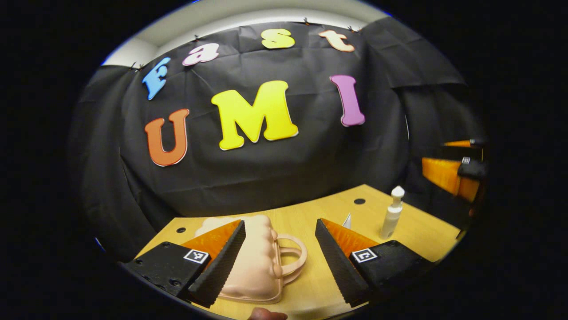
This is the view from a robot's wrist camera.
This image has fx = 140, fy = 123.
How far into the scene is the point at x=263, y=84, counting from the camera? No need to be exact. 48 centimeters
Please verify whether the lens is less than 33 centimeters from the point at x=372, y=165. no
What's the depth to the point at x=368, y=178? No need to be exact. 60 centimeters
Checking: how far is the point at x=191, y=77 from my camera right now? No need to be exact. 45 centimeters
